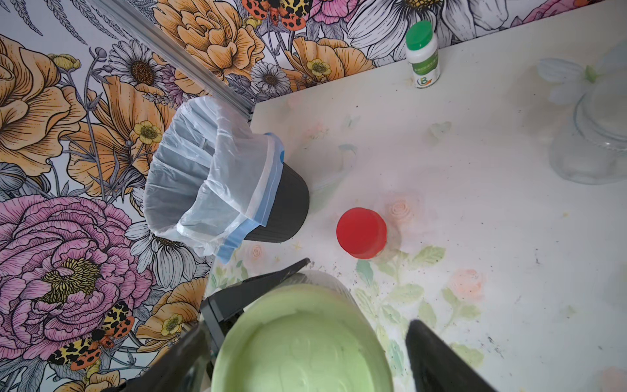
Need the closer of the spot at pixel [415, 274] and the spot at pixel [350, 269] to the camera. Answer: The spot at pixel [415, 274].
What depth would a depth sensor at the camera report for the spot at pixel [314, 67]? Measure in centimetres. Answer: 57.6 cm.
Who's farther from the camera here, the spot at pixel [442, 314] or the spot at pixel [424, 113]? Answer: The spot at pixel [424, 113].
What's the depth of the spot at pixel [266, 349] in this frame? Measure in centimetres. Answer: 9.1 cm.
